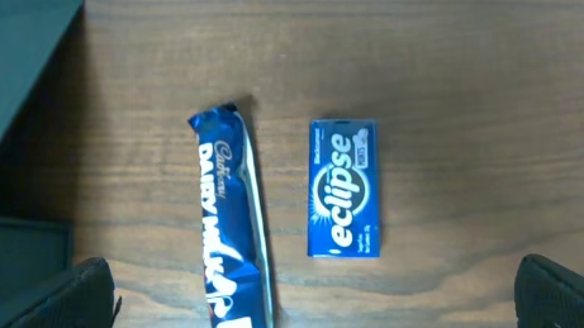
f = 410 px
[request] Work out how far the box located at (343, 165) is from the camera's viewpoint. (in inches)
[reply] 9.1 in
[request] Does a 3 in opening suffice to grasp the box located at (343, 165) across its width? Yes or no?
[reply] yes
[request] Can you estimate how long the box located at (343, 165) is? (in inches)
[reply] 3.0 in
